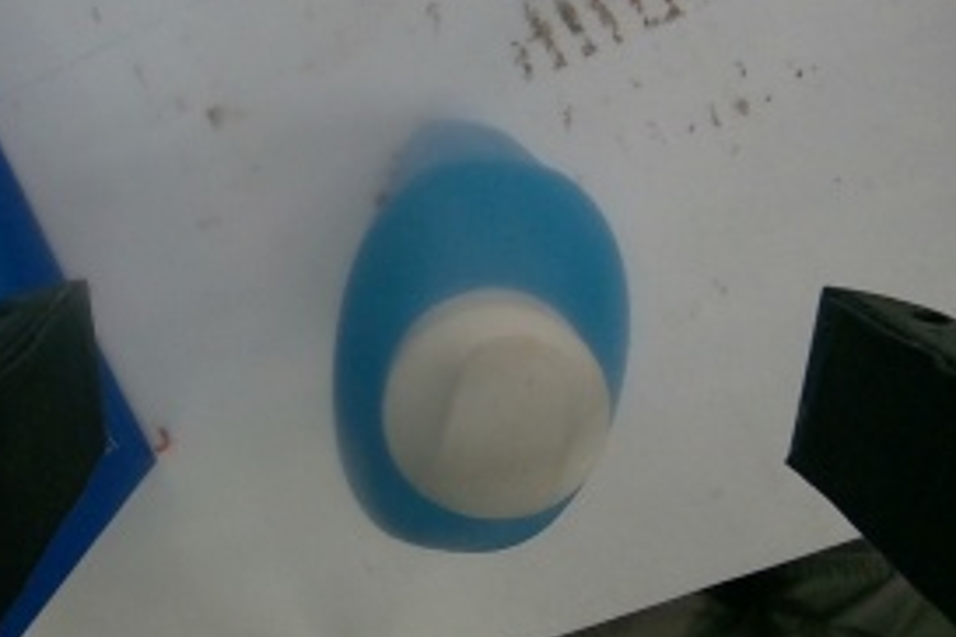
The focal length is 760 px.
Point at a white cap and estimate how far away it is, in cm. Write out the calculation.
Location: (499, 404)
Opposite edges: (399, 358), (597, 456)
Span in pixels = sqrt((597 - 399)**2 + (456 - 358)**2) = 221 px
True span ~ 3.2 cm
Distance from the camera = focal length * true span / span in pixels = 760 * 3.2 / 221 = 11.0 cm
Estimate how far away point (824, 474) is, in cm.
9.0
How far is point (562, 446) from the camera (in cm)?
10.9
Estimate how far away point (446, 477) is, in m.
0.111
